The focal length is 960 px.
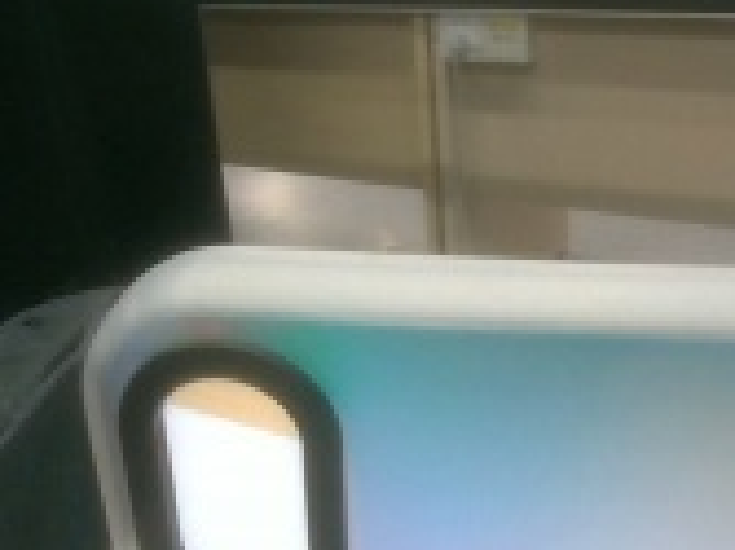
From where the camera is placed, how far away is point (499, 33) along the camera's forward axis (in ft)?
5.419

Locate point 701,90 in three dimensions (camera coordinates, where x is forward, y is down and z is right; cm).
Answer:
(153.2, -30.0, 54.5)

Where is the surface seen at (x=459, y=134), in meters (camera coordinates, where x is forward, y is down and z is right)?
(1.793, -0.264, 0.176)

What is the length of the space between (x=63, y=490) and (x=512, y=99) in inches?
66.22

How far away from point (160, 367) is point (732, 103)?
1.587 metres

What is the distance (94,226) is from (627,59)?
925mm

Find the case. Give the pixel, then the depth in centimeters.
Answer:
(574, 543), 7.6 centimeters

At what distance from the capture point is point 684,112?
5.129 ft

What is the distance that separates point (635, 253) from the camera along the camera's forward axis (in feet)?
7.456

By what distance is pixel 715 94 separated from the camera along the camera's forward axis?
1.524 m

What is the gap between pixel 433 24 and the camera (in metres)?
1.707

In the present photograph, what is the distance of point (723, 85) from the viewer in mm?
1511

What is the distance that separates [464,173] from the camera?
182.7 cm

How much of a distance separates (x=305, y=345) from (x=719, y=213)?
1.652m

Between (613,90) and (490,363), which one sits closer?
(490,363)

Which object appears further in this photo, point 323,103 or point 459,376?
point 323,103

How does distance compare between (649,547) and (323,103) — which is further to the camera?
(323,103)

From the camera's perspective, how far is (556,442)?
0.239ft
